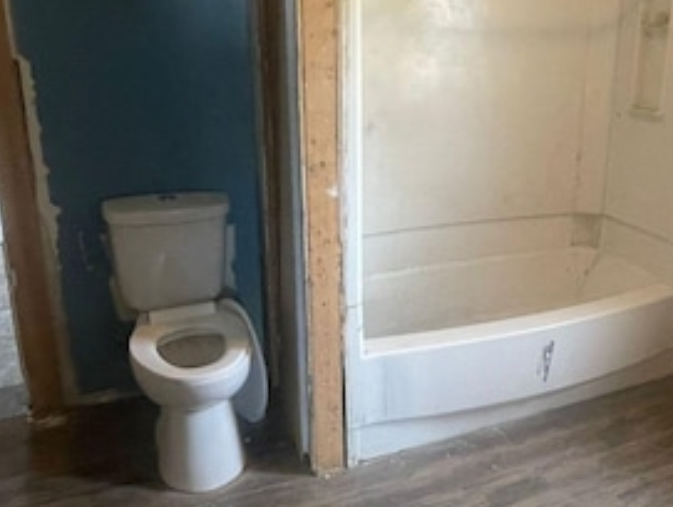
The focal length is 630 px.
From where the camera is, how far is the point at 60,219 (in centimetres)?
246

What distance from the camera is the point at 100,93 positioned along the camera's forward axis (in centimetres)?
235

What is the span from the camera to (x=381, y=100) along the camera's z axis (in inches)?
103

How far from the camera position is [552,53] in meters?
2.69

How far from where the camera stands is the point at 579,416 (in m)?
2.31

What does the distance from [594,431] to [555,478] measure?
0.32m

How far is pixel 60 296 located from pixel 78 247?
191 mm

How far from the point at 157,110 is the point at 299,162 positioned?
33.4 inches

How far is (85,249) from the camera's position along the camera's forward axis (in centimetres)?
251

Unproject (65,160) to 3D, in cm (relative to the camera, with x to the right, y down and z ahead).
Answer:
(-88, -34, 239)

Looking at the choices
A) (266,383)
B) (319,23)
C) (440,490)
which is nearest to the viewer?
(319,23)

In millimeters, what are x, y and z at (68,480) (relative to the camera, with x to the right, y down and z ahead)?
(-788, 697, 2256)

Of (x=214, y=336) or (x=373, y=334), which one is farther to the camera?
(x=373, y=334)

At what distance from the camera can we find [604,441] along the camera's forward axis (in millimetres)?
2154

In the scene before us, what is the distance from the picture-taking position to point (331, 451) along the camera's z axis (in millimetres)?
2129

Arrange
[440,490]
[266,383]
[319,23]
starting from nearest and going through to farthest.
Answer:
[319,23] < [440,490] < [266,383]

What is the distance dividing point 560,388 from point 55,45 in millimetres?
2123

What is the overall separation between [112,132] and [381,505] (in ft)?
5.13

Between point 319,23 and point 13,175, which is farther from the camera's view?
point 13,175

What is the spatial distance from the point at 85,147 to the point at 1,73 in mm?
328

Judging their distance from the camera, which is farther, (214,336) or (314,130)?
(214,336)

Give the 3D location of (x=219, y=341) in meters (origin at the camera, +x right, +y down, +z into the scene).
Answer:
(-0.35, 0.28, 2.26)

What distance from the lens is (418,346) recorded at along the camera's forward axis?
2.09 metres
